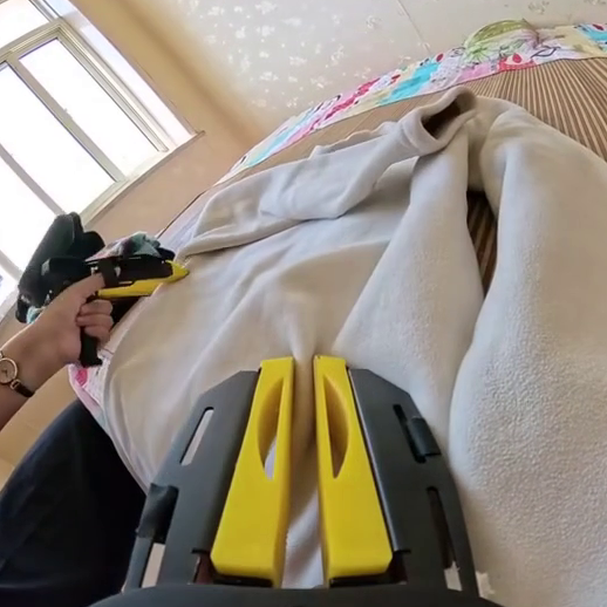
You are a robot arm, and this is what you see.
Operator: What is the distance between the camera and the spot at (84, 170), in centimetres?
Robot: 180.9 cm
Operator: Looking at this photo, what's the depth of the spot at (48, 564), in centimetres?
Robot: 23.6 cm
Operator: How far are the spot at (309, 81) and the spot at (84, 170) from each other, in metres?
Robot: 1.475 m
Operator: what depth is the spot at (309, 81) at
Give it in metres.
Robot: 1.684 m
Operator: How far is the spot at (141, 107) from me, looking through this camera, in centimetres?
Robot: 195.5 cm
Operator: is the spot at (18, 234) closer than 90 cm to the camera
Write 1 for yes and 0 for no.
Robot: 0
